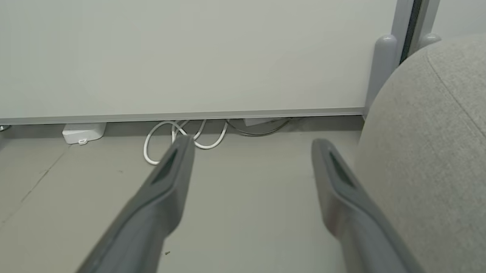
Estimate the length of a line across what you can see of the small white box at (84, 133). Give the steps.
True span ≈ 9.8 cm
Endpoints: (62, 134), (103, 133)
Span in the image = √((103 − 62)² + (134 − 133)²) = 41 px
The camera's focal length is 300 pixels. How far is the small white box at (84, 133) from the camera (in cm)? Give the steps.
Depth = focal length × true span ÷ span in the image = 300 × 9.8 ÷ 41 = 71.7 cm
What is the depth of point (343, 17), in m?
0.541
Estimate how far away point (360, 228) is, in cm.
7.0
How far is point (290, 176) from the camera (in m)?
0.625
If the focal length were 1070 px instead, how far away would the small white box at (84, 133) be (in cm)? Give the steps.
Depth = focal length × true span ÷ span in the image = 1070 × 9.8 ÷ 41 = 255.8 cm
